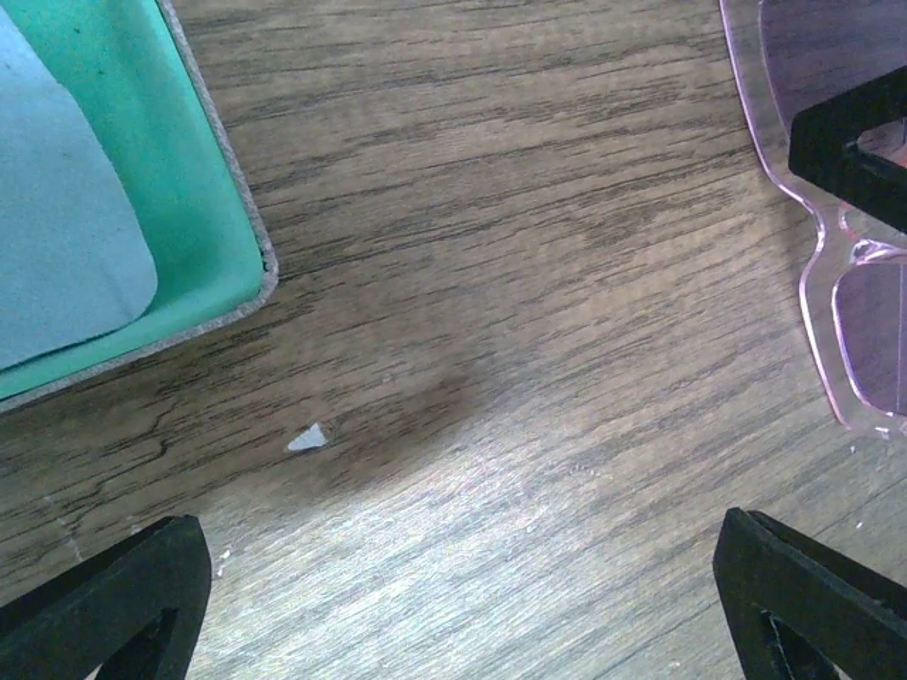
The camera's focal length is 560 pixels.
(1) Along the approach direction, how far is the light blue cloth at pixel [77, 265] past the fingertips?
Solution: 1.4 centimeters.
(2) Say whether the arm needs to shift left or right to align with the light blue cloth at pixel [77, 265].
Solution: Left.
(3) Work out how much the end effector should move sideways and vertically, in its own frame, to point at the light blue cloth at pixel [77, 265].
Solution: Left: 6.3 centimeters and up: 4.6 centimeters.
